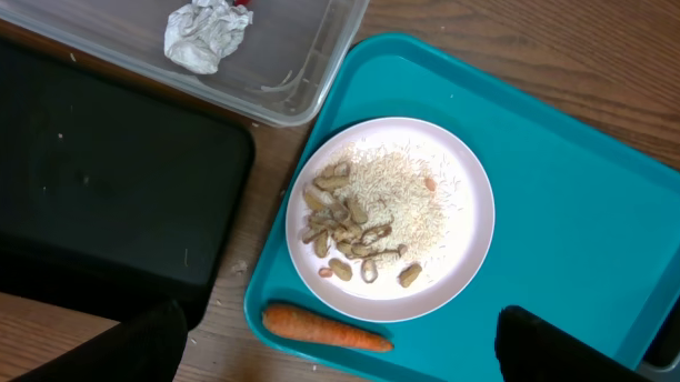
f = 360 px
(1) What distance is point [153, 350] from the camera at? [cm]
Solution: 8.0 cm
(2) camera to point [181, 59] distance pls
[cm]
Solution: 25.6 cm
(3) Compute the depth of point [103, 114] in camera coordinates. [cm]
Solution: 29.1 cm
(4) delta depth point [577, 307] vs point [411, 146]? [cm]
Solution: 5.7 cm
